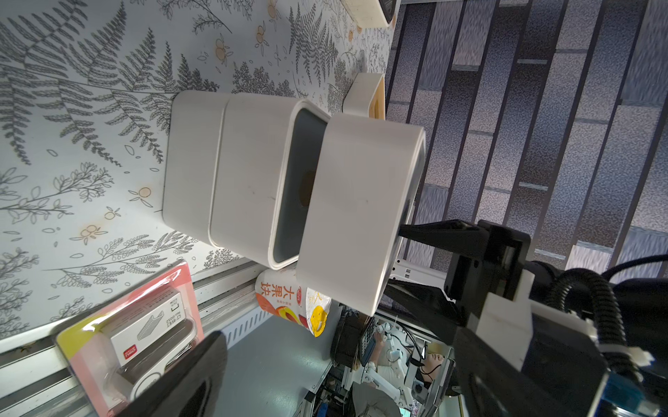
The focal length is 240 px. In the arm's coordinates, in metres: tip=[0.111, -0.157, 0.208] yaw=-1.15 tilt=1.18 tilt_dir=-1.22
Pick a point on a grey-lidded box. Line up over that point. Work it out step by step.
Grey-lidded box: at (362, 209)
Where the gripper would land: (72, 229)
Error right in the picture ≈ 0.070 m
Error up in the picture ≈ 0.016 m
Picture right, in the arm's axes = (cos(yaw), sin(yaw)) = (cos(-1.15), sin(-1.15)) = (0.408, -0.913)
Picture up, in the arm's axes = (-sin(yaw), cos(yaw)) = (0.913, 0.408)
Move = error right × picture right + error up × picture up = 0.070 × (0.408, -0.913) + 0.016 × (0.913, 0.408) = (0.043, -0.057) m
New position = tip + move = (0.111, -0.157) + (0.043, -0.057) = (0.154, -0.214) m
Distance to move = √(0.043² + (-0.057)²) = 0.071 m
Already lined up (within 0.02 m)? 0.071 ≥ 0.02, so no
